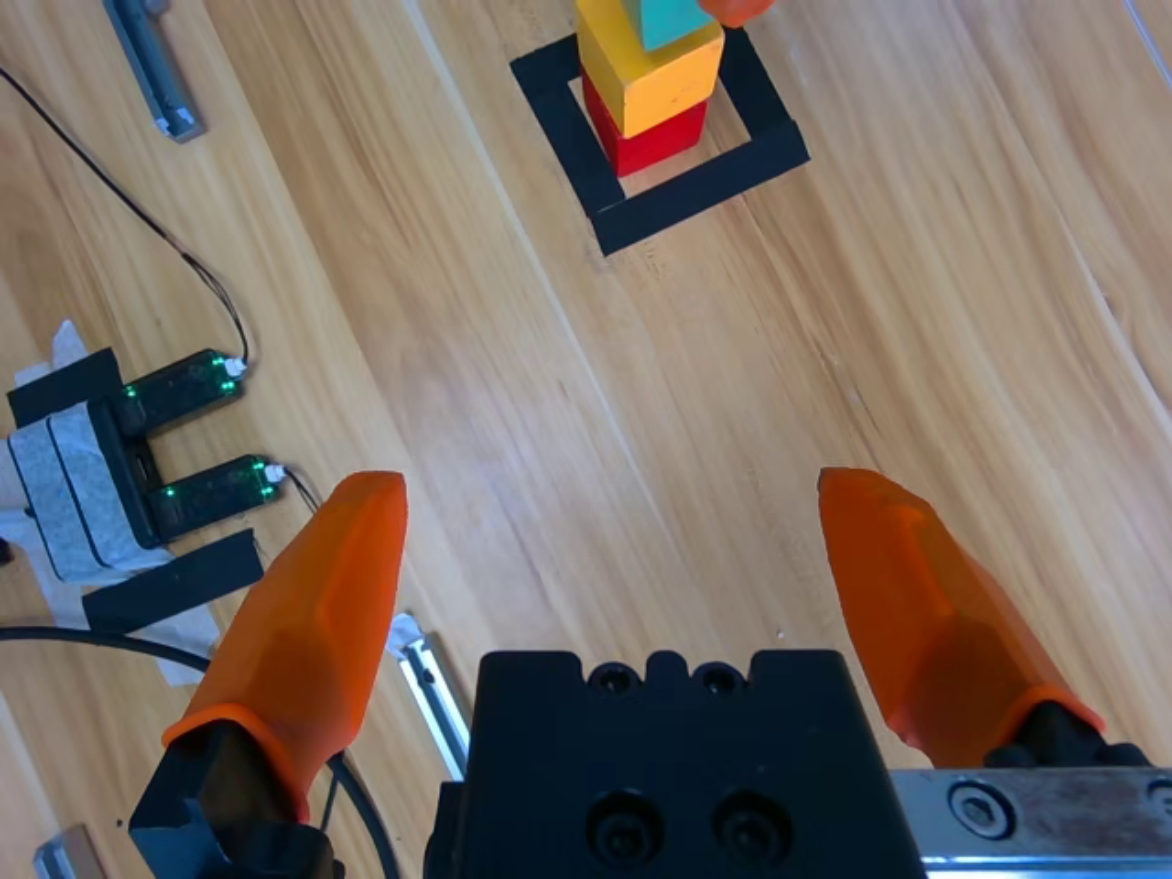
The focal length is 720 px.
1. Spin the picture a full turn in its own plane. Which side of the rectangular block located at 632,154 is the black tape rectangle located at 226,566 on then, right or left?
left
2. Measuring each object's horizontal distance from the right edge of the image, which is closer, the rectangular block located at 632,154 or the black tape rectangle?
the rectangular block
